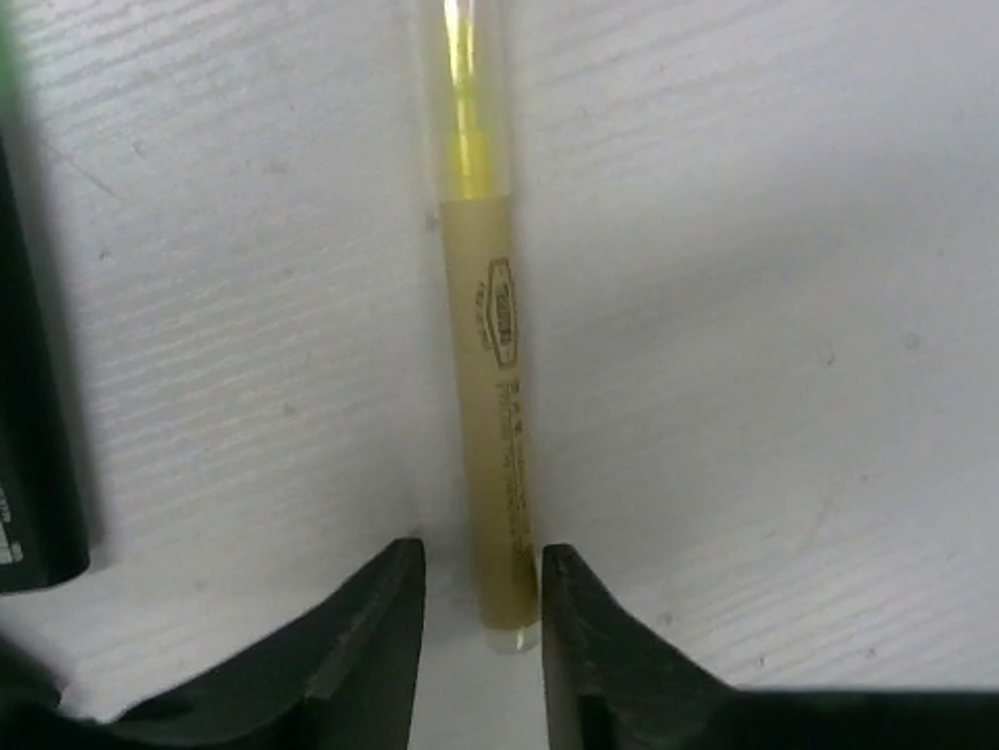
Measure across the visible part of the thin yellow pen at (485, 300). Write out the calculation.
Real span ≈ 1.1 cm
Opposite edges: (449, 303), (515, 299)
Apparent span = √((515 − 449)² + (303 − 299)²) = 66 px
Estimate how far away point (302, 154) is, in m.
0.125
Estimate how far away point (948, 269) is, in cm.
15.0
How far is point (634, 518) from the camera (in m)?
0.154
